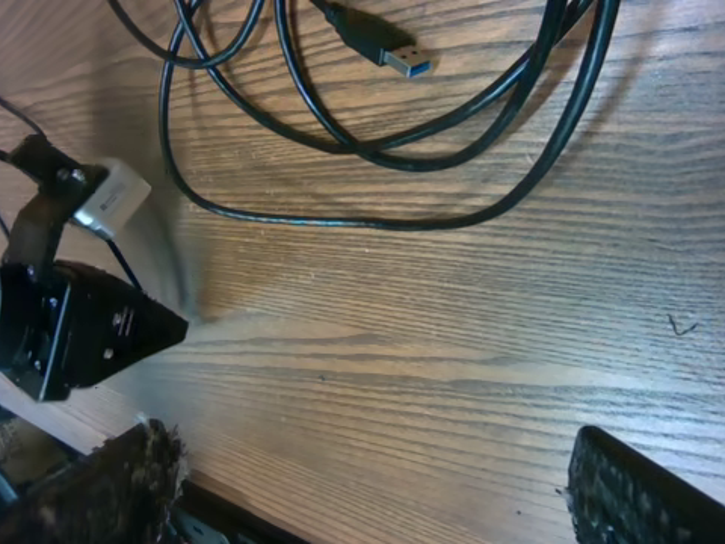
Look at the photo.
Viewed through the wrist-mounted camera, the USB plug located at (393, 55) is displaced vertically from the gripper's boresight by 0.068 m up.
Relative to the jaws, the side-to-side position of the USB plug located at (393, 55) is 0.004 m to the right.
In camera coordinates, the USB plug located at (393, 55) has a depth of 0.179 m.
